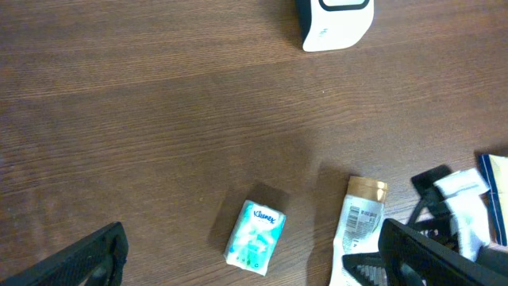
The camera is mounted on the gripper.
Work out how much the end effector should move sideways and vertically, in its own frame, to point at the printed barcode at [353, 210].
12.8 cm right, then 15.1 cm down
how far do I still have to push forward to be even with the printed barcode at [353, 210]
19.1 cm
